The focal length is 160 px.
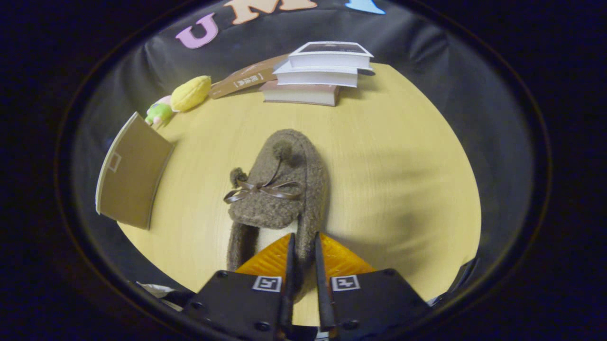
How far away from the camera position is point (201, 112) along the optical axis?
0.357m

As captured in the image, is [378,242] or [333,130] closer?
[378,242]

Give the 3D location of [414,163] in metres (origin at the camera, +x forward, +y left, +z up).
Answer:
(0.191, -0.158, 0.022)

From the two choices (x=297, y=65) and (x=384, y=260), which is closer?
(x=384, y=260)

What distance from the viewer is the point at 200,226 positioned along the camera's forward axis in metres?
0.202

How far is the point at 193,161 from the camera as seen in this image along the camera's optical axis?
0.880ft

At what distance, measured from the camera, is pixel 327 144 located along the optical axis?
228 mm

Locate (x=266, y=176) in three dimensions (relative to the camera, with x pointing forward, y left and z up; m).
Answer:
(0.160, 0.043, 0.000)

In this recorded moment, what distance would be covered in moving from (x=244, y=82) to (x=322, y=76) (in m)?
0.214

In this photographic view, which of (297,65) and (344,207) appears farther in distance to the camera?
(297,65)

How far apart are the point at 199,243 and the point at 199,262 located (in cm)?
4.3

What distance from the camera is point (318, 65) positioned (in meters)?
0.233

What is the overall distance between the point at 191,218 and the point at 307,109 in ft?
1.042

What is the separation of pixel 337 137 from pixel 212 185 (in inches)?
8.96

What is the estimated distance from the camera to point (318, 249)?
0.368 feet

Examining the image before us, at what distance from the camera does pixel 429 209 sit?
0.155 metres

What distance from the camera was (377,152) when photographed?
0.685 feet
